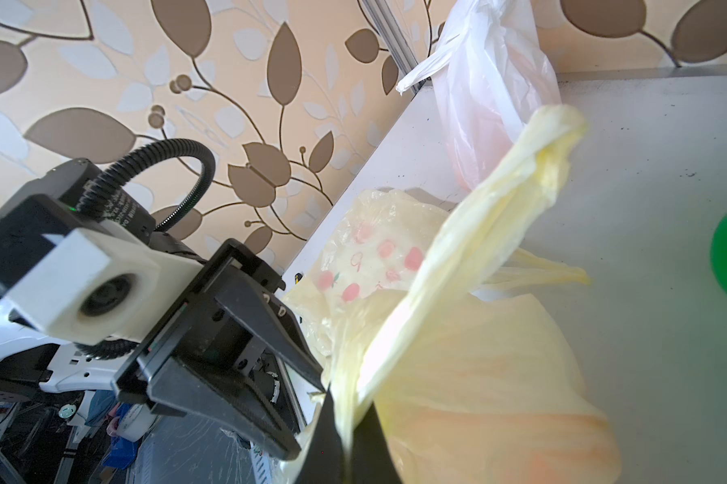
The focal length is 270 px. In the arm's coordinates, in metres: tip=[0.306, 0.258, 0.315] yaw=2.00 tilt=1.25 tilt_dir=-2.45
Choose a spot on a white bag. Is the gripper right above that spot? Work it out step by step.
White bag: pixel (490, 69)
Going straight down, the gripper lands at: (530, 454)
Gap right in the picture ≈ 0.121 m (as if seen from straight overhead; perspective puts the point's pixel left of the landing spot)
Gap up in the picture ≈ 0.334 m
Picture right, in the arm's axes = (cos(yaw), sin(yaw)) = (cos(2.00), sin(2.00)) = (-0.416, 0.909)
Picture up, in the arm's axes = (-sin(yaw), cos(yaw)) = (-0.909, -0.416)
Move = gap right · picture right + gap up · picture up = 0.121 · (-0.416, 0.909) + 0.334 · (-0.909, -0.416) = (-0.354, -0.029) m
New position = tip + move = (0.306, 0.258) + (-0.354, -0.029) = (-0.048, 0.229) m
Length of the move = √((-0.354)² + (-0.029)²) = 0.355 m
Lined up (within 0.02 m)? 0.355 ≥ 0.02, so no
